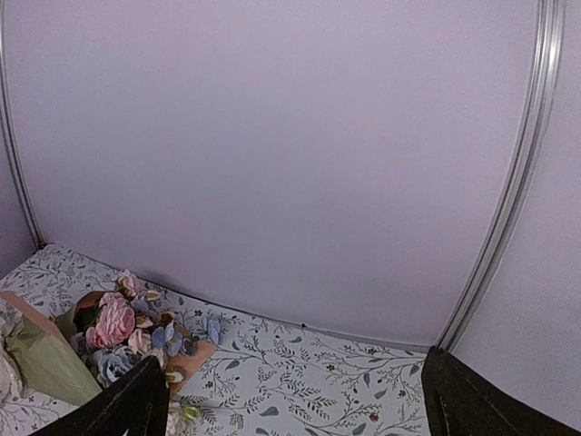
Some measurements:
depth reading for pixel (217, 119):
479 mm
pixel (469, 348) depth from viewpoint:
468 mm
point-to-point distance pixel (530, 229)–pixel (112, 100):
757 mm
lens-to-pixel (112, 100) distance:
510 mm
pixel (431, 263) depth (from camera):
494 mm
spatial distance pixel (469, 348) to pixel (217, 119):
599 mm
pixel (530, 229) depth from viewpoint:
356 mm
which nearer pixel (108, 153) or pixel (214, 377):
Pixel (214, 377)
